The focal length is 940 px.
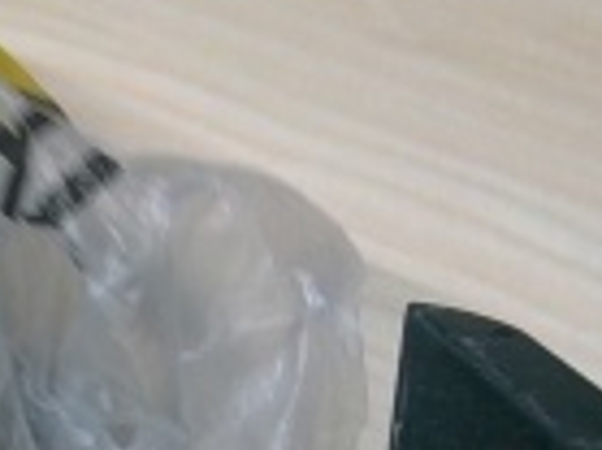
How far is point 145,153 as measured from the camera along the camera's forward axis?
29.9 centimetres

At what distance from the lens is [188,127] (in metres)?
0.305

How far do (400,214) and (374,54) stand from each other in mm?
60

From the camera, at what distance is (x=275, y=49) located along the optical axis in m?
0.322

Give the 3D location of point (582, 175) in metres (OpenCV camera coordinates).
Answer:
(0.078, -0.013, 0.299)

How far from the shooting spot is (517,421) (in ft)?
0.279

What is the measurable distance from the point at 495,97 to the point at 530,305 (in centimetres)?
7.0

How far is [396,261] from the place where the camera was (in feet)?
0.931

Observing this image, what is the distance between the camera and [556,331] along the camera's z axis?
275mm

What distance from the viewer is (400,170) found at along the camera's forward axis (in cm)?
29.9

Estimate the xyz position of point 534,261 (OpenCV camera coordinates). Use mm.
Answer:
(63, 11, 285)

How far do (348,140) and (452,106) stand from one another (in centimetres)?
3.3

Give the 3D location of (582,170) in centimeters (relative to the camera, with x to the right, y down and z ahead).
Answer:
(7.8, -1.5, 30.0)

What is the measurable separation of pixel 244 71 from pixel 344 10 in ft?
0.130

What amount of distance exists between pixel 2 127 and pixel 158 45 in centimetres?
11.8

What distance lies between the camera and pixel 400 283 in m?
0.280

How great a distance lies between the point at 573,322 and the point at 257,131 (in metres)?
0.107

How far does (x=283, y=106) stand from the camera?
0.310 metres
